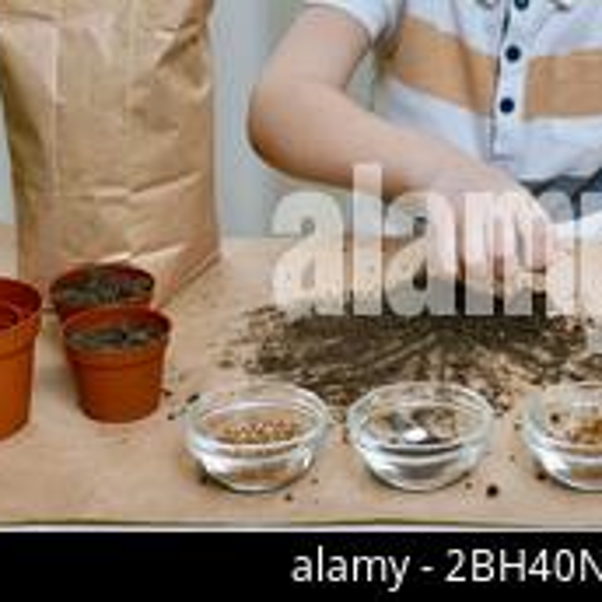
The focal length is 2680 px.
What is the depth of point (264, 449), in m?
1.660
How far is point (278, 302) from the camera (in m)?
1.971
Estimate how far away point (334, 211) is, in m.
2.110
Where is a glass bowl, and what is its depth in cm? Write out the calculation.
Position in the image: (421, 432)
Edges: (351, 435), (491, 428)
Size in the image = sqrt((491 - 351)^2 + (435 - 428)^2) = 140 px
Physical size ≈ 8.9 cm
Depth = focal length * physical size / size in the image = 2680 * 8.9 / 140 = 170.4 cm
